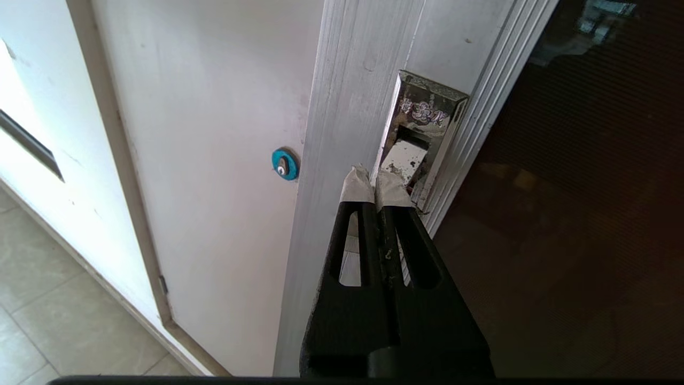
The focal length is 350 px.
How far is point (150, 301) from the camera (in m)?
1.175
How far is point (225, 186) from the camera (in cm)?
64.8
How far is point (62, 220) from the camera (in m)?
1.406
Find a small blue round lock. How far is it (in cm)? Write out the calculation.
Pixel: (284, 159)
Edge pixels: (280, 148), (289, 179)
Size in pixels = sqrt((289 - 280)^2 + (179 - 148)^2) = 32 px
Real size ≈ 5.0 cm
Distance = focal length * real size / size in pixels = 350 * 5.0 / 32 = 54.7 cm
